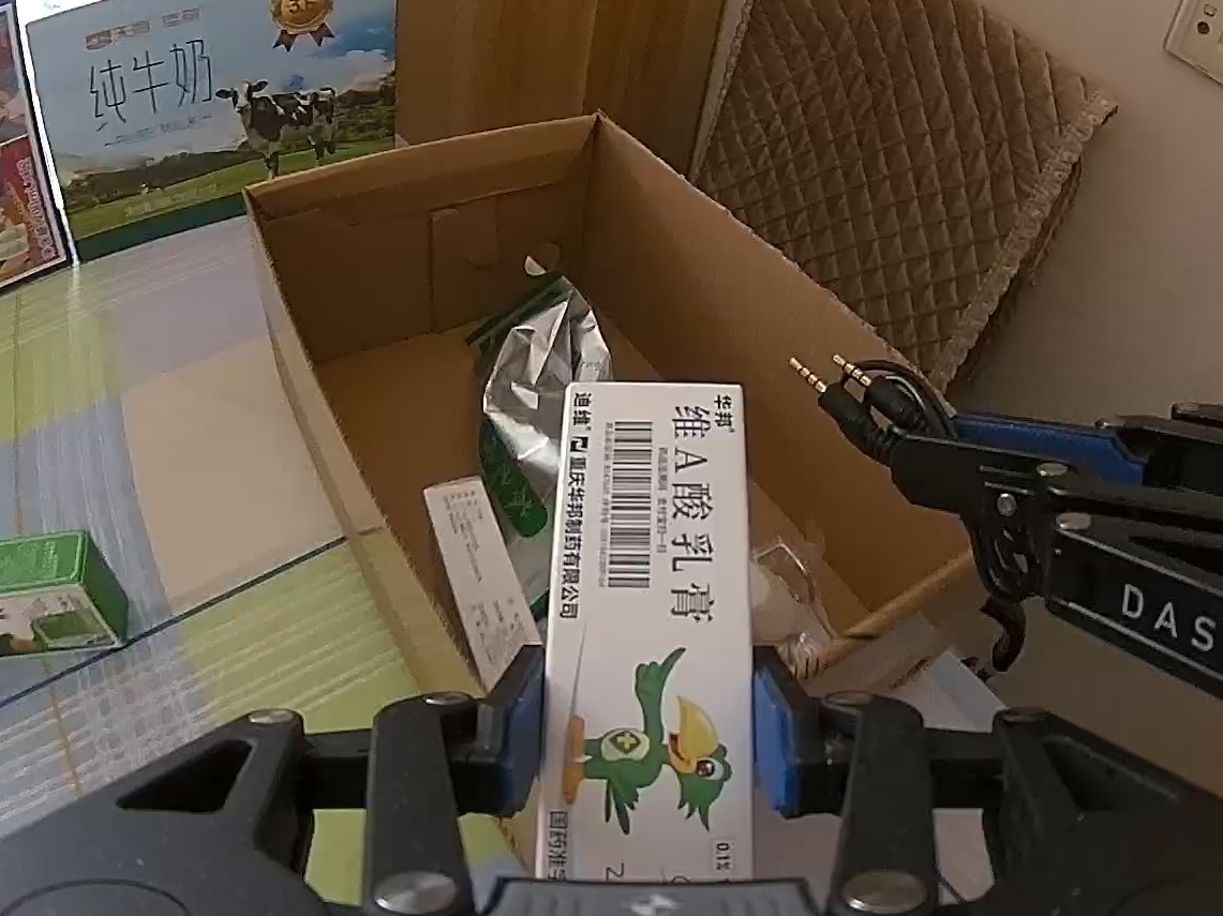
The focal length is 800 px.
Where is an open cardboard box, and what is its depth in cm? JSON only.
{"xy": [668, 218], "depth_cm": 41.0}
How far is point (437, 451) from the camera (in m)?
0.414
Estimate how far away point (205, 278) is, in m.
0.481
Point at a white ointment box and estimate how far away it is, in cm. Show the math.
Position in the image: (657, 582)
Endpoints: (548, 631), (751, 633)
Span in pixels = √((751 - 548)² + (633 - 631)²) = 203 px
Physical span ≈ 3.7 cm
Distance = focal length × physical span / span in pixels = 800 × 3.7 / 203 = 14.6 cm
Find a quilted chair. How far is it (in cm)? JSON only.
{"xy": [893, 153], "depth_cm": 71.9}
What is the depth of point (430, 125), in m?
0.734
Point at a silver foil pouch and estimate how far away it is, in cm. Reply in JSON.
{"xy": [545, 389], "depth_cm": 39.9}
